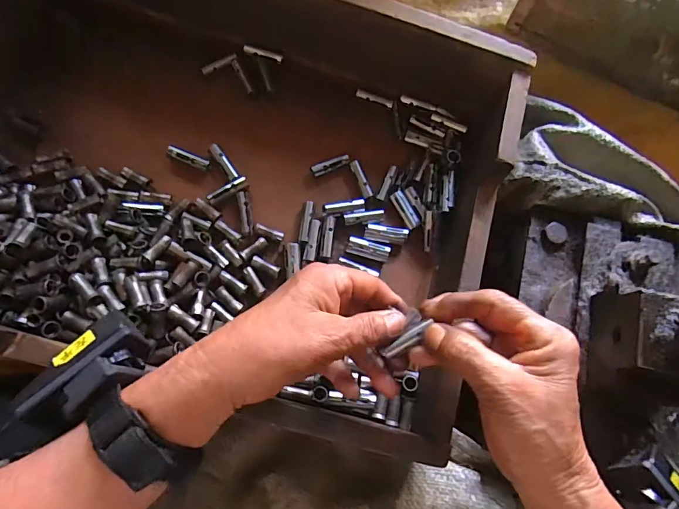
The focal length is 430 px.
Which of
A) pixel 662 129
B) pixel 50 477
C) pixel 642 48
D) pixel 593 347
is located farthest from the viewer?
pixel 662 129

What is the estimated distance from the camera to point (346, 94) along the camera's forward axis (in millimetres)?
412

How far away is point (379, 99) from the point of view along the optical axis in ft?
1.364

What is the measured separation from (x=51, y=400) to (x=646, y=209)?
0.455 metres

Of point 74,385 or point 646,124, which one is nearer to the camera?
point 74,385

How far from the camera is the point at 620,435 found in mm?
300

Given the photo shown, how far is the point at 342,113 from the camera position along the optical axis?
407 millimetres

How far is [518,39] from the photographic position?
1.584ft

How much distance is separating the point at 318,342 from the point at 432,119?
10.65 inches

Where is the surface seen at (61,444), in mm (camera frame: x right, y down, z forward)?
(-147, 100, 228)

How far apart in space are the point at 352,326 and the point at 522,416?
0.336 feet

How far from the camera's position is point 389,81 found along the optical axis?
423mm

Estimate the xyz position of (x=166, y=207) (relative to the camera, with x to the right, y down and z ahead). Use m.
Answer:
(-0.146, -0.039, 0.363)

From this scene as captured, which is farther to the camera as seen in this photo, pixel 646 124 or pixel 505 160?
pixel 646 124

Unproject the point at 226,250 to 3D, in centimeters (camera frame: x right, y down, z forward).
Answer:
(-9.5, -0.3, 36.0)

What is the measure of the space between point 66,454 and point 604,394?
339 mm

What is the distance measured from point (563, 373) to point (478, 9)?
1.465 feet

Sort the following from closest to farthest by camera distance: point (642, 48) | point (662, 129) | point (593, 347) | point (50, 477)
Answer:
point (50, 477)
point (593, 347)
point (642, 48)
point (662, 129)

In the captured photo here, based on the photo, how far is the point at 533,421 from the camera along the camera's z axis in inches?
8.89

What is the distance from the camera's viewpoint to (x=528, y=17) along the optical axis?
0.466 m

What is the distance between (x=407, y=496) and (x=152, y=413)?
22.1 centimetres

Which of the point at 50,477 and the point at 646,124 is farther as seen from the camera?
the point at 646,124

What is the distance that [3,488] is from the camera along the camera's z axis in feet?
0.712
